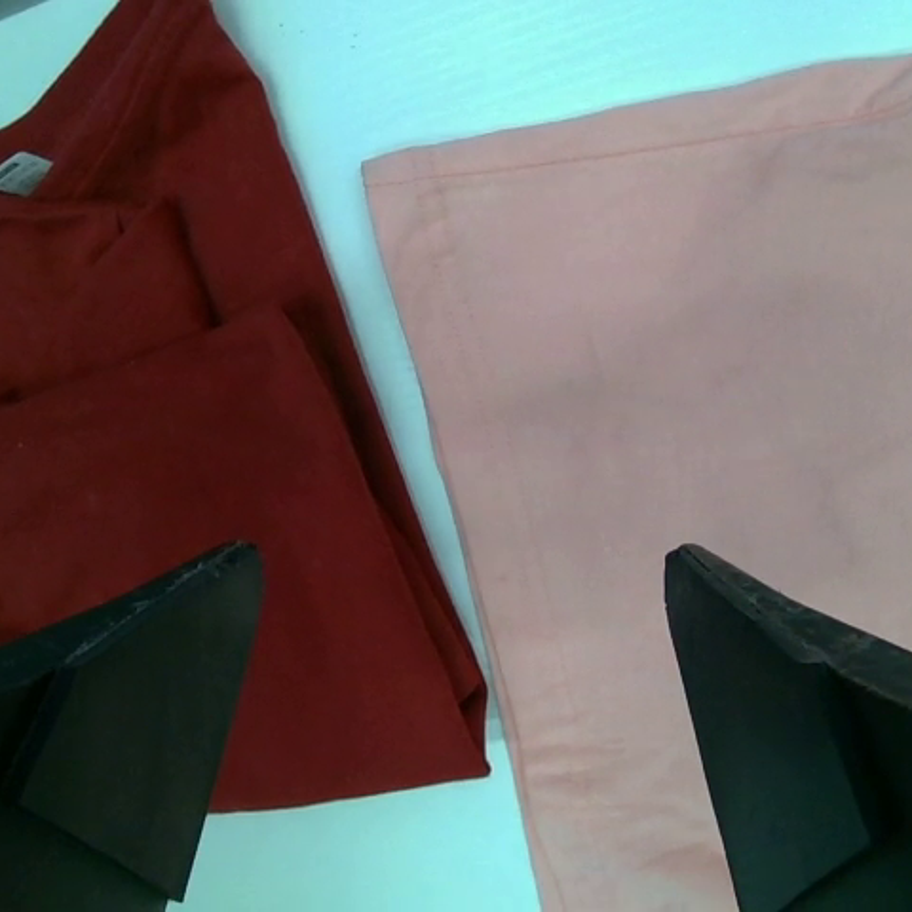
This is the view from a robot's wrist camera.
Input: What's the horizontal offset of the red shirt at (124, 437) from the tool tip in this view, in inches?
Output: 4.8 left
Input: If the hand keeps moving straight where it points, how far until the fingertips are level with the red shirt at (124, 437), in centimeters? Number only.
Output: 9.1
